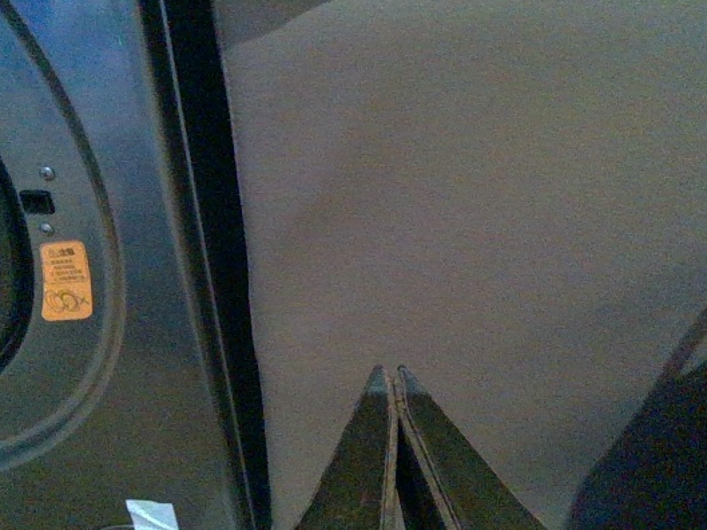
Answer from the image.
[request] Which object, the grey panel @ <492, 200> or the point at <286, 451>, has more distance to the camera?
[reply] The point at <286, 451>
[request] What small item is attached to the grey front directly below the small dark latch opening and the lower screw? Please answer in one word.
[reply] Sticker
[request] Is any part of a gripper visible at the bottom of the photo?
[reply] Yes, two dark, tapered gripper fingers are visible at the bottom.
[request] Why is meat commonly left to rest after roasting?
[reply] Resting allows the juices to redistribute, so that less liquid is lost when the meat is carved.
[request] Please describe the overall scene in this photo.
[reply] The view is dim and shows a large, plain pale surface filling most of the frame. To the left is a grey appliance front with a circular rim, separated from the pale surface by a dark vertical strip. Two tapered gripper fingers extend upward from the bottom edge, and a dark shape is visible at the lower right.
